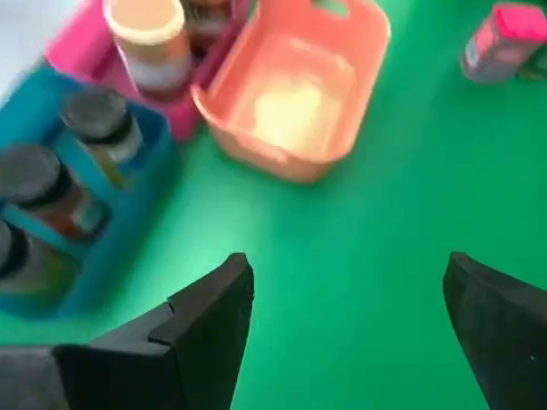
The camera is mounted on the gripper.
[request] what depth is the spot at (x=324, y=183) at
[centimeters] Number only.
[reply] 39.1
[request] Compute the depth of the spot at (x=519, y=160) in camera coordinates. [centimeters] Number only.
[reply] 42.6
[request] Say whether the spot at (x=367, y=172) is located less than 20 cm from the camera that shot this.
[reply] no
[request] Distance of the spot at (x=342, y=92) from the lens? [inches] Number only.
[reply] 17.1
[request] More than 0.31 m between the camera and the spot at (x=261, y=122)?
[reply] yes
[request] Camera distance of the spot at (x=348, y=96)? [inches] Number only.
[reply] 16.8
